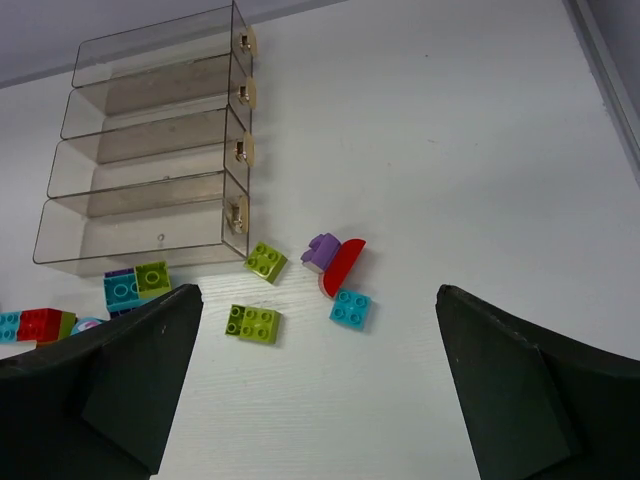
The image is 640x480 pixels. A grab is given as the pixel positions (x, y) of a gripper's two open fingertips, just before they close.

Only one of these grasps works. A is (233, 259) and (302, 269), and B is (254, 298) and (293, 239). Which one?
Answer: B

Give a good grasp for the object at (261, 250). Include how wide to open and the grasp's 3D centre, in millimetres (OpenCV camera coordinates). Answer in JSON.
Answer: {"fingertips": [[249, 291], [283, 236]], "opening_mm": 70, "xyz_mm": [-53, 27, 422]}

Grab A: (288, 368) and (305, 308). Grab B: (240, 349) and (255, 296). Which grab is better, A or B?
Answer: B

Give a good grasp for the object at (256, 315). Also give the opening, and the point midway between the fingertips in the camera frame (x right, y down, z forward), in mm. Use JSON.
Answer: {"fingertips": [[249, 350], [260, 299]], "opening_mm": 53, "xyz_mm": [-63, 88, 402]}

